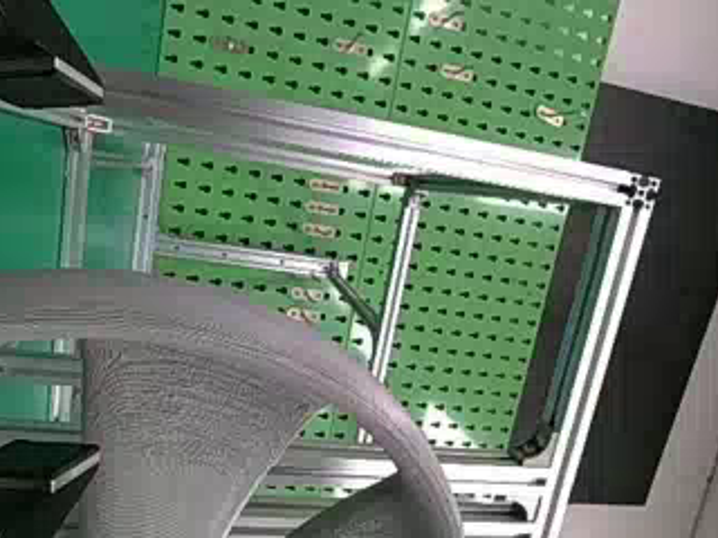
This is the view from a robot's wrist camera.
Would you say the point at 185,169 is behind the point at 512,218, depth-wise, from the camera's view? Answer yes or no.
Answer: No
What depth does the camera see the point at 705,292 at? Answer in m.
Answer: 1.50 m
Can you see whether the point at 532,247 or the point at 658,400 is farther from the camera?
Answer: The point at 658,400
